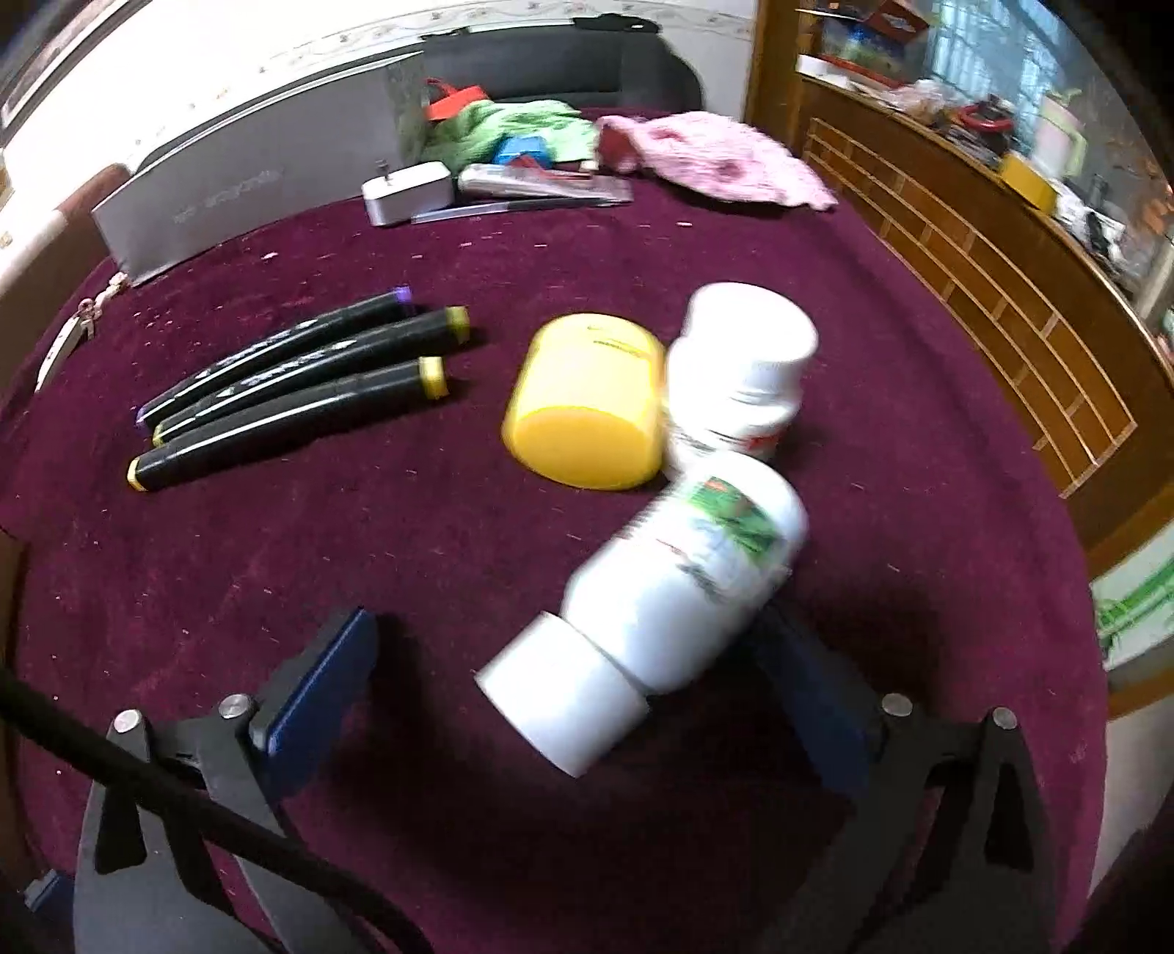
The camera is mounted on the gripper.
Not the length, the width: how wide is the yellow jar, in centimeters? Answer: 4.0
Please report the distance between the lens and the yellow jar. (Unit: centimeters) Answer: 10.5
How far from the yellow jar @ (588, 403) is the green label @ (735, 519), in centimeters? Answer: 4.3
